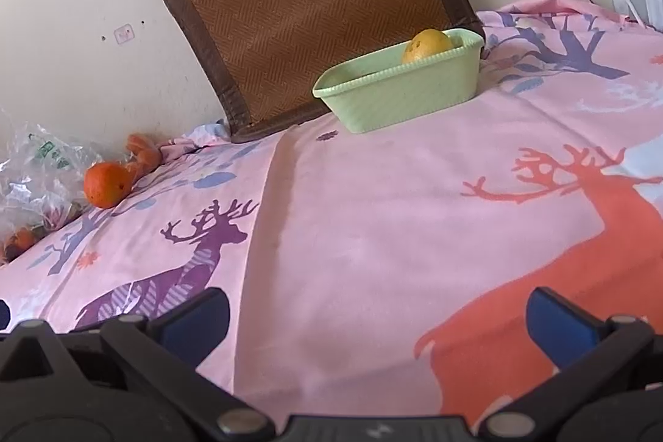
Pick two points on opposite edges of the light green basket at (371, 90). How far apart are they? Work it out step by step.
Actual size ~ 14.9 cm
Opposite edges: (326, 104), (479, 59)
Size in the image = sqrt((479 - 326)**2 + (104 - 59)**2) = 159 px
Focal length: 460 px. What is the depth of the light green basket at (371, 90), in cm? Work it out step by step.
Depth = focal length * actual size / size in the image = 460 * 14.9 / 159 = 43.1 cm
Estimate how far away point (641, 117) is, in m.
0.284
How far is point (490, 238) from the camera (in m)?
0.237
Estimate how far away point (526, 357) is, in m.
0.170
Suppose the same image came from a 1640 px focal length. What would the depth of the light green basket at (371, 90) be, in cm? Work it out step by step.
Depth = focal length * actual size / size in the image = 1640 * 14.9 / 159 = 153.7 cm
